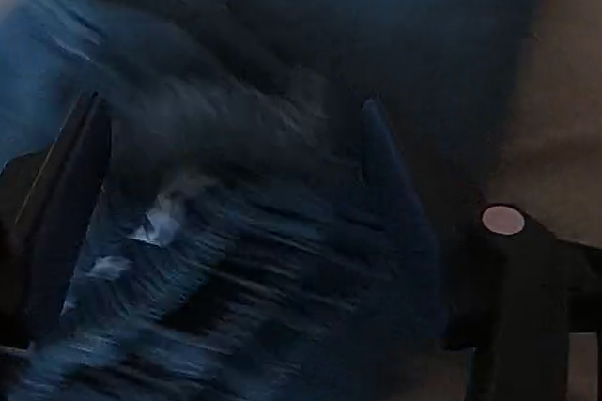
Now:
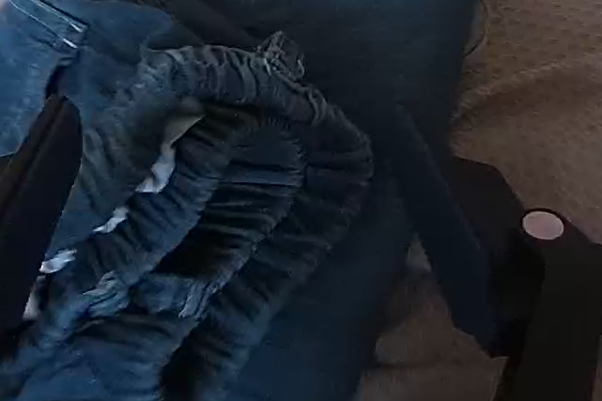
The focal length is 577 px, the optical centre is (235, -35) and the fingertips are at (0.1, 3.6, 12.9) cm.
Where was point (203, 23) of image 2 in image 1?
[229, 42]
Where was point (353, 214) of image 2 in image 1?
[379, 279]
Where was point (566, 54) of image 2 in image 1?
out of view
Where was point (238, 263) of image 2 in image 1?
[251, 322]
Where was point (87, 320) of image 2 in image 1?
[83, 369]
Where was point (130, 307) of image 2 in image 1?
[130, 360]
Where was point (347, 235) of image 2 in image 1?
[369, 298]
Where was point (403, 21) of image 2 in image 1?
[449, 54]
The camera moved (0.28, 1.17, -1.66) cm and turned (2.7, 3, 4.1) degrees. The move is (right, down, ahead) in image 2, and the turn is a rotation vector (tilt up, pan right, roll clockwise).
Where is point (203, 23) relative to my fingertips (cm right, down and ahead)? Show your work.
Match in image 1: (229, 42)
Lens distortion: small
Without the rotation = (229, 42) rotated by (-2.7, -3, -4.1) degrees = (205, 71)
Parallax in y = 71 - 23 = 48 px
Pixels from centre = 71 - (-35) = 106 px
Depth = (focal length × move down - pixels from centre × move ahead) / parallax = (577 × 1.17 - 106 × (-1.66)) / 48 = (675.09 - (-175.96)) / 48 = 851.05 / 48 = 17.7 cm
Right of the camera = (x - centre x) × depth / focal length = (203 - 235) × 17.7 / 577 = -1.0 cm
Down from the camera = (y - centre y) × depth / focal length = (23 - (-35)) × 17.7 / 577 = 1.8 cm
Offset = (right, down, depth) - fingertips = (-1.0, 1.8, 17.7) - (0.1, 3.6, 12.9) = (-1.1, -1.8, 4.8) cm
If I closed now, would that point be between the fingertips? no
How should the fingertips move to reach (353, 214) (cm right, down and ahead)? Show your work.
Match in image 1: (379, 279)
Lens distortion: too large to triangulate
Depth ≈ 13.4 cm
Right of the camera ≈ 3.0 cm
Down from the camera ≈ 6.3 cm
Offset = (right, down, depth) - fingertips = (3.0, 6.3, 13.4) - (0.1, 3.6, 12.9) = (2.9, 2.7, 0.5) cm
If I closed now, would that point be between the fingertips? no
